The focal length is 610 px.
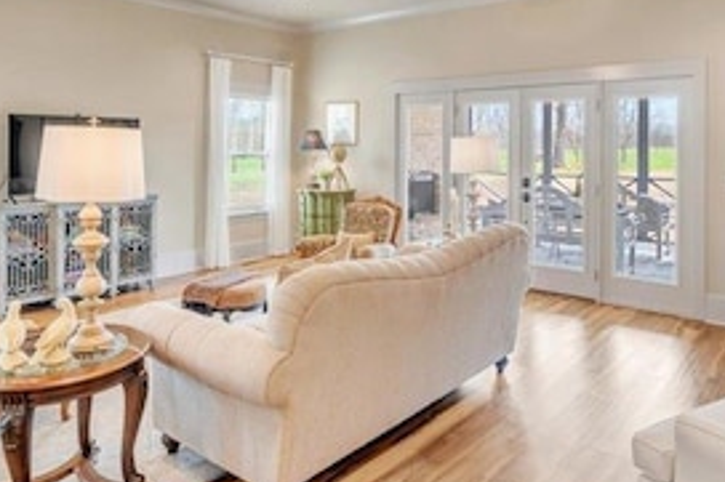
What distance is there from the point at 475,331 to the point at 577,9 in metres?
3.44

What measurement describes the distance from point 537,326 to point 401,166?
8.38 ft

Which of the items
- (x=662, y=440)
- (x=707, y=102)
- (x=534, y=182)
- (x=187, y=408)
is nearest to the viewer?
(x=662, y=440)

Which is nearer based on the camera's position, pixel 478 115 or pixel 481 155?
pixel 481 155

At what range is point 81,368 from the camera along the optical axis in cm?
221

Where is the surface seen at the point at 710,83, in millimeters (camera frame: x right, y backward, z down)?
(2754, -4710, -1286)

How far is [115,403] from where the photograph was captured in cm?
346

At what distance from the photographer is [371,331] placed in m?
2.59

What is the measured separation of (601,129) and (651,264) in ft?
4.01

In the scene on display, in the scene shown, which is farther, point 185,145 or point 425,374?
point 185,145

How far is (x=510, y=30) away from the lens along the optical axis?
5696 mm

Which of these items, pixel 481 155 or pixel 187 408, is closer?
pixel 187 408

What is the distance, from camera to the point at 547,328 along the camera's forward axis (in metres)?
4.80

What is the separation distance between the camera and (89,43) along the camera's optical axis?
545 centimetres

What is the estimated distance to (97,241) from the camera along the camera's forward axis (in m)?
2.26

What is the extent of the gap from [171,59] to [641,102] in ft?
14.9

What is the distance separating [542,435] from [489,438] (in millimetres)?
270

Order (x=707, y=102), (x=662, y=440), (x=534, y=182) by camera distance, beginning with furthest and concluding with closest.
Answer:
(x=534, y=182) > (x=707, y=102) > (x=662, y=440)

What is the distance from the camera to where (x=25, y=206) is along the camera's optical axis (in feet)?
16.3

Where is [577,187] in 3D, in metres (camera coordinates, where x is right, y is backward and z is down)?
(1.94, -5.51, -0.54)

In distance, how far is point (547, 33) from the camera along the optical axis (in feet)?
17.9

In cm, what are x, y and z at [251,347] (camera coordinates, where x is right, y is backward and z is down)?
(-41, -234, 36)

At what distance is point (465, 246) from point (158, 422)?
165 centimetres
